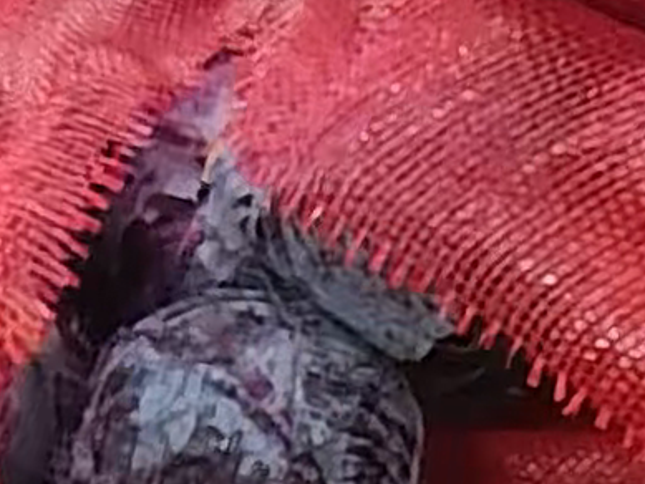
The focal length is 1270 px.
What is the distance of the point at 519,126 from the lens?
1.284 feet

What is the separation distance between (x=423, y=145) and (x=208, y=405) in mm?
110

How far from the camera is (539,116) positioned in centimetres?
38.9

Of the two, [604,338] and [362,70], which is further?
[362,70]

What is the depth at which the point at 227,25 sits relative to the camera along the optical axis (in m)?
0.542

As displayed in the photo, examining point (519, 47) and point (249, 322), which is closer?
point (519, 47)

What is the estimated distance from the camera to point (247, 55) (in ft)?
1.704

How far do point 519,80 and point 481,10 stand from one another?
0.098 ft

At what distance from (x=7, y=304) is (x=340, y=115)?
0.400ft

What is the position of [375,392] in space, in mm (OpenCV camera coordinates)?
(18, 52, 435)

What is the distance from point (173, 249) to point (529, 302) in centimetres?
17.9

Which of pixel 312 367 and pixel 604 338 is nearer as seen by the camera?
pixel 604 338

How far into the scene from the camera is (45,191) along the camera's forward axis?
0.430 m

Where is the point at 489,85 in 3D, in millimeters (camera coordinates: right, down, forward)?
(53, -50, 397)

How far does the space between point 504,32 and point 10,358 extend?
186 mm

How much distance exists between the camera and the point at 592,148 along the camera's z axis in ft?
1.247

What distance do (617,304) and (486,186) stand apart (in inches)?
2.18

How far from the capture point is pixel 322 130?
0.426 meters

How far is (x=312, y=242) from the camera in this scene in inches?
16.65

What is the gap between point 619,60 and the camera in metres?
0.382

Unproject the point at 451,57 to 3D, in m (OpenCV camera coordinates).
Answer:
(0.042, -0.059, 0.405)
